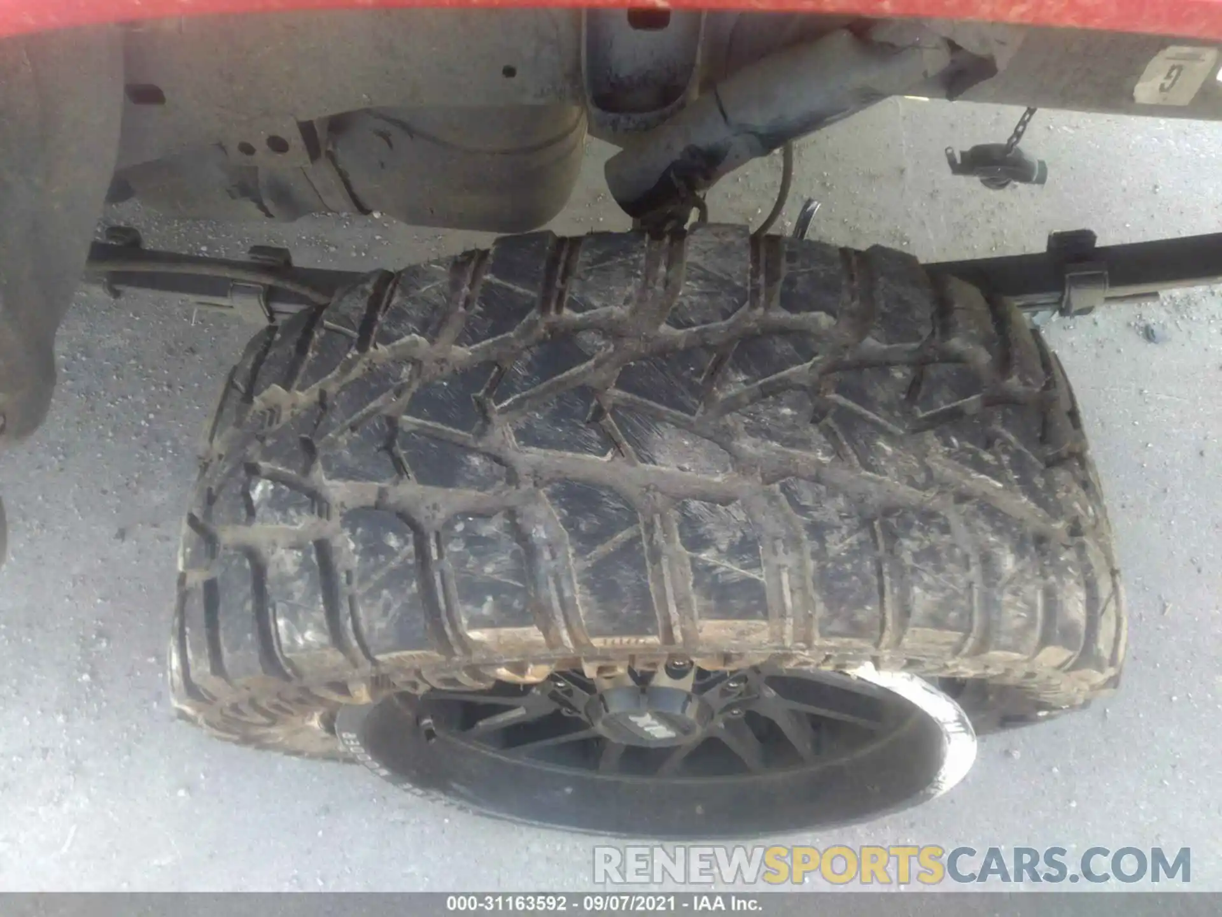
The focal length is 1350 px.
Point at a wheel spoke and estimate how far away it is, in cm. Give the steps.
Pixel: (828, 698)
Edges: (763, 686), (886, 708)
Apparent span = √((886 - 763)² + (708 - 686)²) = 125 px
True span ≈ 14.1 cm
Depth = focal length · true span / apparent span = 1350 · 14.1 / 125 = 152.3 cm
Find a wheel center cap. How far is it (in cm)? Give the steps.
Pixel: (649, 716)
Edges: (587, 713), (711, 718)
Apparent span = √((711 - 587)² + (718 - 713)²) = 124 px
True span ≈ 12.9 cm
Depth = focal length · true span / apparent span = 1350 · 12.9 / 124 = 140.4 cm
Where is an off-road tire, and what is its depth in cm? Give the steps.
Pixel: (641, 483)
Edges: (193, 505), (1088, 469)
Apparent span = √((1088 - 193)² + (505 - 469)²) = 896 px
True span ≈ 75.6 cm
Depth = focal length · true span / apparent span = 1350 · 75.6 / 896 = 113.9 cm
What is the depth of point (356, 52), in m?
1.163
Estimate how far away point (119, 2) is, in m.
0.871
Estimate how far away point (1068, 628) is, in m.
1.152
